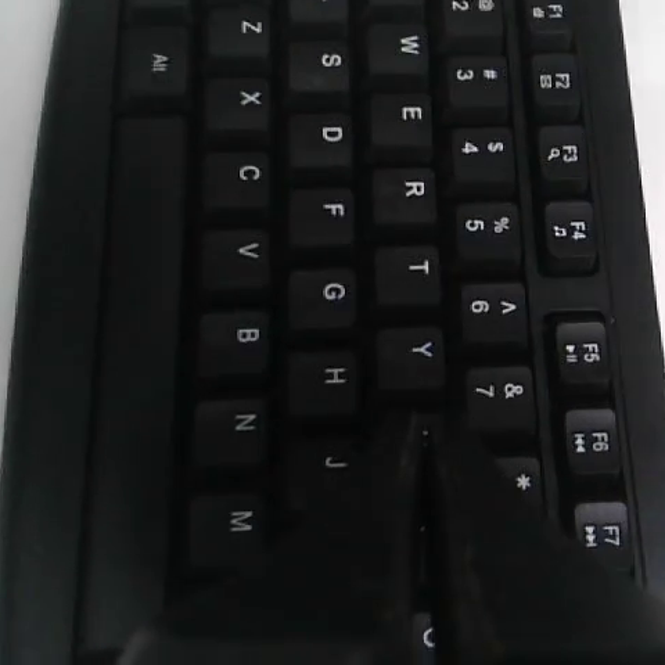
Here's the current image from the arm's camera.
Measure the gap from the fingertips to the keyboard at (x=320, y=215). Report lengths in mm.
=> 69 mm away.
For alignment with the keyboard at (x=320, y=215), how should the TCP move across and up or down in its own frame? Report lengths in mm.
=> Shift 23 mm to the left and 38 mm up.
